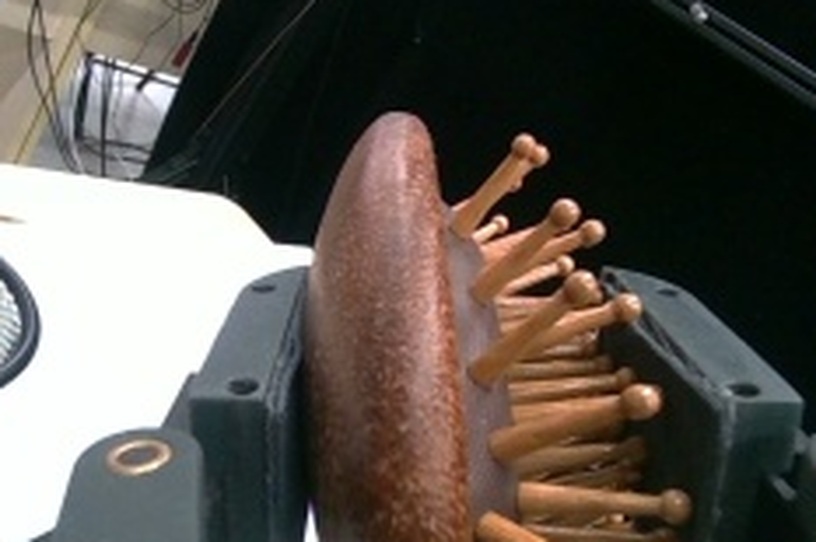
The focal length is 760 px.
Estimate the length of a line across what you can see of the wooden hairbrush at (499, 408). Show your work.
Physical size: about 4.1 cm
Edge pixels: (309, 419), (659, 399)
Size in the image = sqrt((659 - 309)^2 + (419 - 399)^2) = 351 px
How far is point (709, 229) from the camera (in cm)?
118.0
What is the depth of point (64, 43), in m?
1.53
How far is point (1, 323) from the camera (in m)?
0.24
